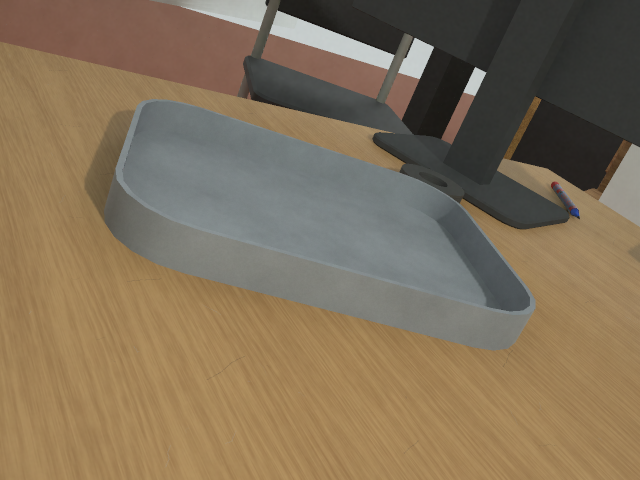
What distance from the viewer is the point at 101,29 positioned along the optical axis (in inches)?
135.35

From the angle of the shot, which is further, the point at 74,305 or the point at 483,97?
the point at 483,97

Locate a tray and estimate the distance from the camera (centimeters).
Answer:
[311, 221], 51.3 centimeters

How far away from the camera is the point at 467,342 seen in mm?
433

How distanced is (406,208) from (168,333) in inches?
13.60

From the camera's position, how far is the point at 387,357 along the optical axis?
384 mm

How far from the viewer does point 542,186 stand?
0.961 m

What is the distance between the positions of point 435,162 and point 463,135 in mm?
45

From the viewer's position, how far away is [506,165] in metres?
0.997

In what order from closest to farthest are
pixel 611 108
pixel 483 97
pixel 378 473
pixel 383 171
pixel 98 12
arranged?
pixel 378 473 < pixel 383 171 < pixel 611 108 < pixel 483 97 < pixel 98 12

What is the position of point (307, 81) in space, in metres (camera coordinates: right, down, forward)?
(-0.034, -0.426, 1.828)

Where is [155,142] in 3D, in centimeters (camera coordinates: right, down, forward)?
(-13.0, -7.7, 53.6)

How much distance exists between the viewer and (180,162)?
51.9 cm

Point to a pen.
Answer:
(565, 199)

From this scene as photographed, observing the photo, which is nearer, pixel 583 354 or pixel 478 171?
pixel 583 354

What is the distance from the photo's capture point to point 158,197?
1.474 feet

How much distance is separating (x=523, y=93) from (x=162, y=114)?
403mm

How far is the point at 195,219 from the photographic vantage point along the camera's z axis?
441 millimetres

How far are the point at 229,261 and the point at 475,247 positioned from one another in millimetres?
255
